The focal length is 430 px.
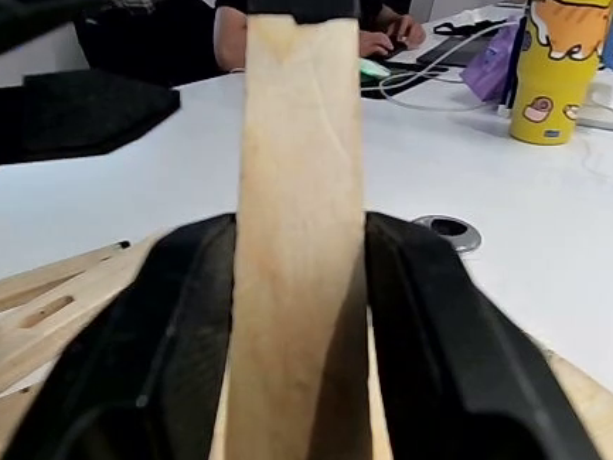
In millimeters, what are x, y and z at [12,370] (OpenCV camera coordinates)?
(-157, 75, 225)

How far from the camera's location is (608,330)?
27.4cm

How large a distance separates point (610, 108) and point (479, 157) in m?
0.21

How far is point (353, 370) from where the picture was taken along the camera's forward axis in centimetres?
8.3

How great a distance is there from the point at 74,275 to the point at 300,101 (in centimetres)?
26.3

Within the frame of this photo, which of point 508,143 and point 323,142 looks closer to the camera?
point 323,142

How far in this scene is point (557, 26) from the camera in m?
0.47

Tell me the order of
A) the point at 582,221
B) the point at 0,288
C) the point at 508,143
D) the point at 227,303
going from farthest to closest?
1. the point at 508,143
2. the point at 582,221
3. the point at 0,288
4. the point at 227,303

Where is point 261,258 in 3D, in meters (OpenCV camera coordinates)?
(-0.009, 0.006, 0.087)

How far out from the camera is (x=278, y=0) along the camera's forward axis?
0.332ft

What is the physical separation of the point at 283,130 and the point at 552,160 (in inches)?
19.35

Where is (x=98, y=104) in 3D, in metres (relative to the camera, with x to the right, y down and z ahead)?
(-0.068, -0.041, 0.136)

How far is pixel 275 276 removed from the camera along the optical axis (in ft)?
0.28

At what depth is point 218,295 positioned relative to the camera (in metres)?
0.08

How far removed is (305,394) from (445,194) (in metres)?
0.38

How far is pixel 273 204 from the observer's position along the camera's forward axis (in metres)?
0.09

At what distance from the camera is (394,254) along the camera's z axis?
0.247 ft

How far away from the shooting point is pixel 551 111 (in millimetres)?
511

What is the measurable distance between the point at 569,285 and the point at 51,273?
36.4cm

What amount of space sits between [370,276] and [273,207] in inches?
0.95

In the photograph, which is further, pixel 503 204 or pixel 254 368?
pixel 503 204

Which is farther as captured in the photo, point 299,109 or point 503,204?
point 503,204

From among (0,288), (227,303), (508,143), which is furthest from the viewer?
(508,143)
